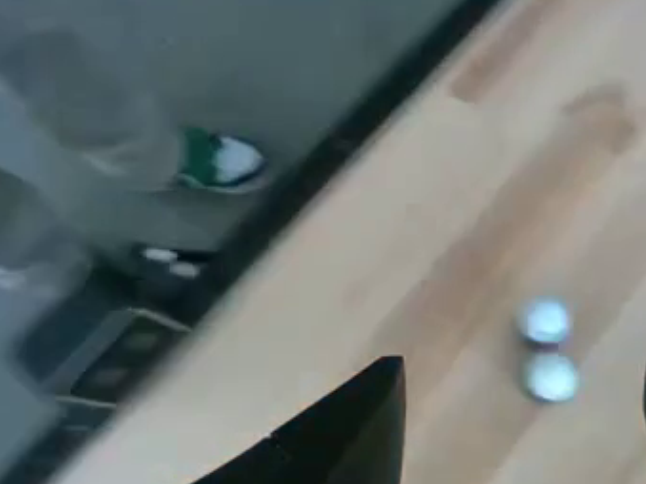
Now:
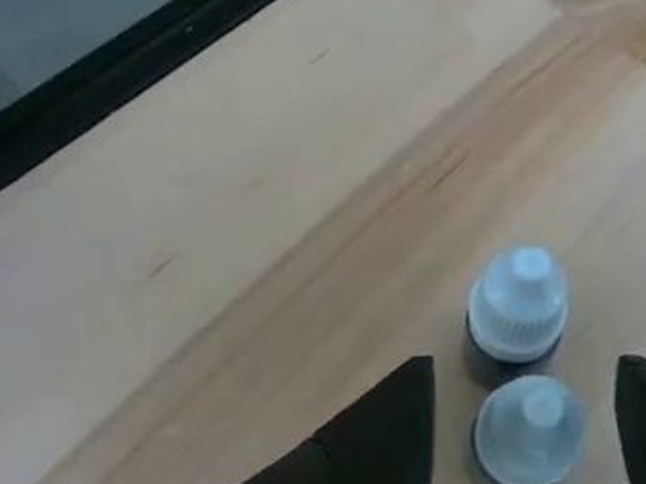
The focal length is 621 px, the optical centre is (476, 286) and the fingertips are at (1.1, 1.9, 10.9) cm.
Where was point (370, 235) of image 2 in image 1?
[463, 269]
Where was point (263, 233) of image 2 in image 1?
[403, 272]
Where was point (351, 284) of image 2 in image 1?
[455, 297]
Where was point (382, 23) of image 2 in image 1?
[460, 136]
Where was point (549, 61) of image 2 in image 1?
[558, 153]
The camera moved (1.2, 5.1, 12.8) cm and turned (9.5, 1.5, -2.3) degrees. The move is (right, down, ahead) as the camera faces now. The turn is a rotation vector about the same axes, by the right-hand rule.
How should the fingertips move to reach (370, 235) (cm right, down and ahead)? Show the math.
Match in image 1: (463, 269)
Lens distortion: small
Corrected for the turn = (463, 269) rotated by (-9.5, -1.5, 2.3) degrees = (445, 372)
Shift in y = 372 - 235 = 137 px
Pixels from centre = 372 - 286 = 86 px
Depth = (focal length * move down - pixels from centre * move ahead) / shift = (621 * 5.1 - 86 * 12.8) / 137 = (3167.1 - 1100.8) / 137 = 2066.3 / 137 = 15.1 cm
Right of the camera = (x - centre x) * depth / focal length = (370 - 476) * 15.1 / 621 = -2.6 cm
Down from the camera = (y - centre y) * depth / focal length = (235 - 286) * 15.1 / 621 = -1.2 cm
From the fingertips = (right, down, depth) - fingertips = (-2.6, -1.2, 15.1) - (1.1, 1.9, 10.9) = (-3.7, -3.1, 4.2) cm
Between the fingers? no
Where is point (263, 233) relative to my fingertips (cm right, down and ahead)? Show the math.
Match in image 1: (403, 272)
Lens distortion: small
Corrected for the turn = (403, 272) rotated by (-9.5, -1.5, 2.3) degrees = (384, 372)
Shift in y = 372 - 233 = 139 px
Pixels from centre = 372 - 286 = 86 px
Depth = (focal length * move down - pixels from centre * move ahead) / shift = (621 * 5.1 - 86 * 12.8) / 139 = (3167.1 - 1100.8) / 139 = 2066.3 / 139 = 14.9 cm
Right of the camera = (x - centre x) * depth / focal length = (263 - 476) * 14.9 / 621 = -5.1 cm
Down from the camera = (y - centre y) * depth / focal length = (233 - 286) * 14.9 / 621 = -1.3 cm
From the fingertips = (right, down, depth) - fingertips = (-5.1, -1.3, 14.9) - (1.1, 1.9, 10.9) = (-6.2, -3.2, 4.0) cm
Between the fingers? no
